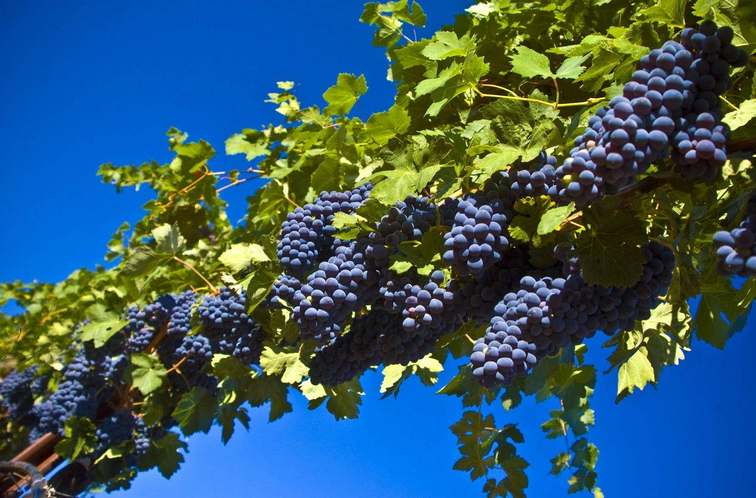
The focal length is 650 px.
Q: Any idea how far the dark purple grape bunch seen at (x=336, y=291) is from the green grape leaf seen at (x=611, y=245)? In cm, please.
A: About 39.5 centimeters apart.
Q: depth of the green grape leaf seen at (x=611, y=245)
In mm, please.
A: The depth is 734 millimeters.
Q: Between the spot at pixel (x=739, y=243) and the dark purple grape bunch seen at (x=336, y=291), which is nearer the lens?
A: the spot at pixel (x=739, y=243)
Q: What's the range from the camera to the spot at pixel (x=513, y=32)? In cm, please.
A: 117.9 centimeters from the camera.
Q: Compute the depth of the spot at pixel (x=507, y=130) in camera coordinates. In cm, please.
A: Maybe 83.1 centimeters.
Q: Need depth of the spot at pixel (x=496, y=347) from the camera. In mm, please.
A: Maybe 749 millimeters.
